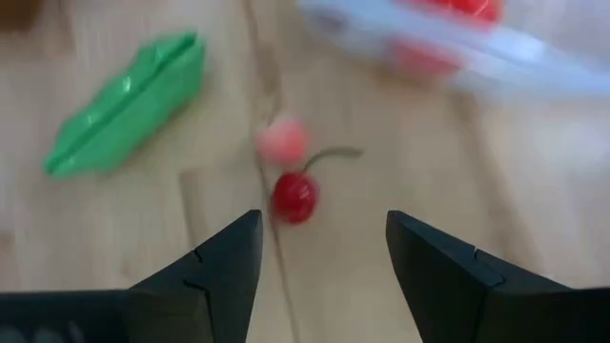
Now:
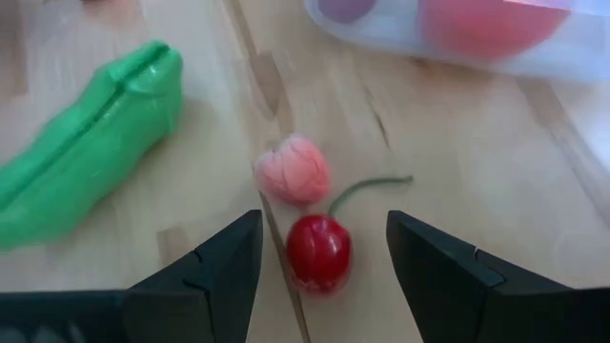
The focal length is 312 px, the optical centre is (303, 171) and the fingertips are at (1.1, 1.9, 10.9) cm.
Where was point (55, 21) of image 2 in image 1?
out of view
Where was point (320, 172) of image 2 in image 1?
[299, 144]
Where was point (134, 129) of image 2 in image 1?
[168, 97]
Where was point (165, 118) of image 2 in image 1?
[189, 90]
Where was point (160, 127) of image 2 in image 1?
[185, 97]
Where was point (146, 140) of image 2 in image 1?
[174, 106]
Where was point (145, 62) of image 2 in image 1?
[179, 48]
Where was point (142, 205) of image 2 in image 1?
[167, 152]
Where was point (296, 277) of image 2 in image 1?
[276, 212]
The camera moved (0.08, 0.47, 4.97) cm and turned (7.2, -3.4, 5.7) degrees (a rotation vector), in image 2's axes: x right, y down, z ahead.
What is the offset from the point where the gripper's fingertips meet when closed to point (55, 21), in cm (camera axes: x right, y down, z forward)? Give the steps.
Same point in image 1: out of view, so can't triangulate
Depth ≈ 15.2 cm
Right of the camera ≈ -12.3 cm
Down from the camera ≈ -7.5 cm
From the fingertips = (right, down, depth) - fingertips = (-12.3, -7.5, 15.2) - (1.1, 1.9, 10.9) = (-13.4, -9.4, 4.3) cm
Is that point where the fingertips would close? no
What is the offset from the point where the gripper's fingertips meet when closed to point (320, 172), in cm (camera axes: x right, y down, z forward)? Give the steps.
Same point in image 1: (299, 144)
Lens distortion: small, but the point shifts too little to triangulate reliably
Depth ≈ 11.0 cm
Right of the camera = (x - centre x) * depth / focal length = (320 - 303) * 11.0 / 312 = 0.6 cm
Down from the camera = (y - centre y) * depth / focal length = (172 - 171) * 11.0 / 312 = 0.0 cm
From the fingertips = (right, down, depth) - fingertips = (0.6, 0.0, 11.0) - (1.1, 1.9, 10.9) = (-0.5, -1.9, 0.1) cm
Is that point where the fingertips would close? maybe
